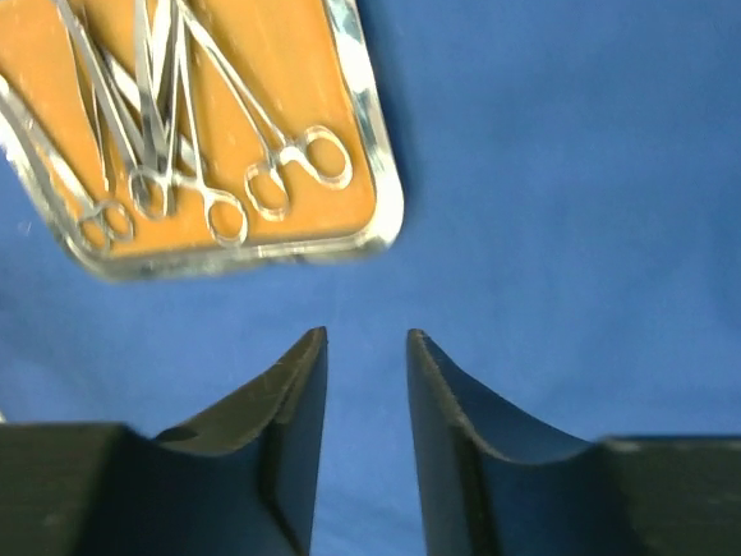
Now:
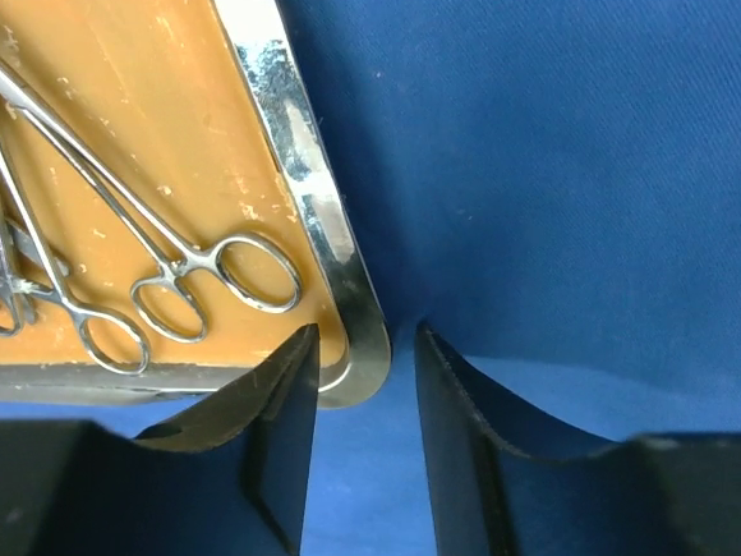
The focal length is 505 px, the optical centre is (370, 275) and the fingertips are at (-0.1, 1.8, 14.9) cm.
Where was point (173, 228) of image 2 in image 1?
[277, 125]
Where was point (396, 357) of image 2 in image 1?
[407, 217]
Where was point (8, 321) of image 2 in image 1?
[156, 212]
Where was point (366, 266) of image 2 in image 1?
[391, 149]
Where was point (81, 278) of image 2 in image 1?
[214, 171]
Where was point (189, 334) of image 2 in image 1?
[277, 211]
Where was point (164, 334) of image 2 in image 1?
[260, 212]
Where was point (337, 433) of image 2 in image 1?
[363, 285]
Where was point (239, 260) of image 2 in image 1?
[315, 148]
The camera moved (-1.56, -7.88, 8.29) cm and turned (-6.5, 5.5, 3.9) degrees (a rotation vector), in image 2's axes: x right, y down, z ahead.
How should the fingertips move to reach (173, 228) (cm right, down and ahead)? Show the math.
Same point in image 1: (277, 125)
Lens distortion: small
With the camera's turn undone = (277, 125) rotated by (6.5, -5.5, -3.9) degrees = (208, 65)
Parallax in y = 65 − 228 = -163 px
Pixels from centre = 65 − 275 = -210 px
Depth = (focal length × move down − pixels from centre × move ahead) / parallax = (505 × (-7.88) − (-210) × 8.29) / (-163) = (-3979.4 − (-1740.9)) / (-163) = -2238.5 / (-163) = 13.7 cm
Right of the camera = (x − centre x) × depth / focal length = (173 − 370) × 13.7 / 505 = -5.3 cm
Down from the camera = (y − centre y) × depth / focal length = (228 − 275) × 13.7 / 505 = -1.3 cm
From the fingertips = (right, down, depth) − fingertips = (-5.3, -1.3, 13.7) − (-0.1, 1.8, 14.9) = (-5.2, -3.1, -1.2) cm
Between the fingers? no
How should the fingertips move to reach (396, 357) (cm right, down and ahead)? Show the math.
Same point in image 1: (407, 217)
Lens distortion: small
With the camera's turn undone = (407, 217) rotated by (6.5, -5.5, -3.9) degrees = (353, 157)
Parallax in y = 157 − 357 = -200 px
Pixels from centre = 157 − 275 = -118 px
Depth = (focal length × move down − pixels from centre × move ahead) / parallax = (505 × (-7.88) − (-118) × 8.29) / (-200) = (-3979.4 − (-978.22)) / (-200) = -3001.18 / (-200) = 15.0 cm
Right of the camera = (x − centre x) × depth / focal length = (396 − 370) × 15.0 / 505 = 0.8 cm
Down from the camera = (y − centre y) × depth / focal length = (357 − 275) × 15.0 / 505 = 2.4 cm
From the fingertips = (right, down, depth) − fingertips = (0.8, 2.4, 15.0) − (-0.1, 1.8, 14.9) = (0.9, 0.6, 0.1) cm
Between the fingers? yes
